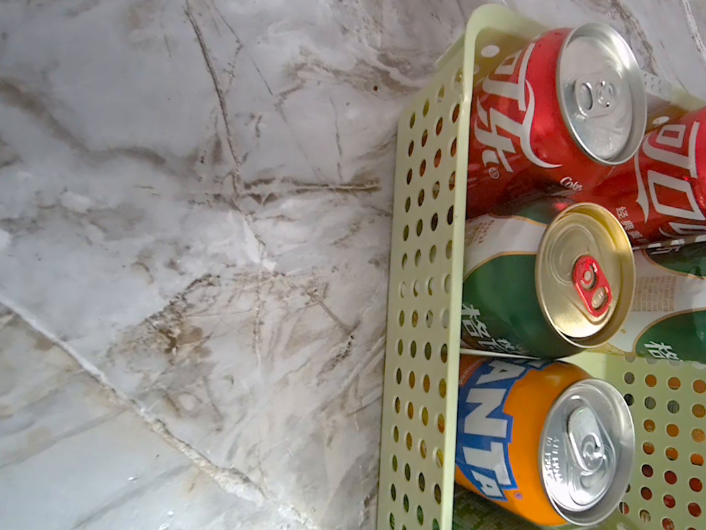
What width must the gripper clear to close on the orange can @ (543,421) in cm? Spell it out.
Seven centimetres

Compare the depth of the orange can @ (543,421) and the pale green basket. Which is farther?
The pale green basket

